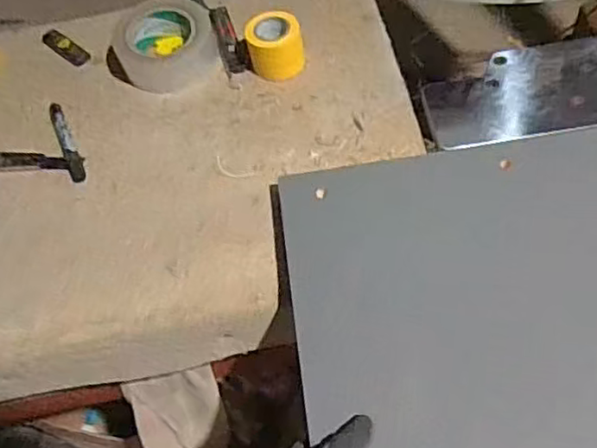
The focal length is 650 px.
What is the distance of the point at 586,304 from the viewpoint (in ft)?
2.052

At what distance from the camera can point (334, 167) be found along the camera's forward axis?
28.24 inches

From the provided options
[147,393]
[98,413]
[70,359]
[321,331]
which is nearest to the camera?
[321,331]

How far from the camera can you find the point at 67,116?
0.808 m

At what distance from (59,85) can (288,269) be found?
0.413m

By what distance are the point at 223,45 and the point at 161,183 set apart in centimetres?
21.6

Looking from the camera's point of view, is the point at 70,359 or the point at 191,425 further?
the point at 191,425

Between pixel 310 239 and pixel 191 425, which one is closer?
pixel 310 239

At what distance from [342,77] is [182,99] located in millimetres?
196

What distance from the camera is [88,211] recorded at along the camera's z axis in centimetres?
72.8

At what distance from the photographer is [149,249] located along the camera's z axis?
693 millimetres

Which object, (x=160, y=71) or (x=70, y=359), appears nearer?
(x=70, y=359)

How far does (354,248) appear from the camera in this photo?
0.643 meters

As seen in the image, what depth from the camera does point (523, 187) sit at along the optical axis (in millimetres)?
673

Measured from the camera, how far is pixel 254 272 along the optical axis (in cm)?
66.2

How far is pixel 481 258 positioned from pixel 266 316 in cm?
23.0

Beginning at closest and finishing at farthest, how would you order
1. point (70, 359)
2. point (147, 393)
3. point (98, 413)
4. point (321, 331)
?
point (321, 331) < point (70, 359) < point (147, 393) < point (98, 413)

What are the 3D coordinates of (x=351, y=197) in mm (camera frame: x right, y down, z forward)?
(56, -27, 672)

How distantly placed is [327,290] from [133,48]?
0.430 meters

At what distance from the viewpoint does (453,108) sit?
0.730 meters

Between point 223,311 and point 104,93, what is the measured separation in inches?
13.51

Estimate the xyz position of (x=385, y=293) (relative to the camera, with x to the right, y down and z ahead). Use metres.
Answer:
(0.088, 0.070, 0.636)

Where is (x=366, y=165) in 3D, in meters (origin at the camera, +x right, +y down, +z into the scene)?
(0.075, -0.063, 0.702)
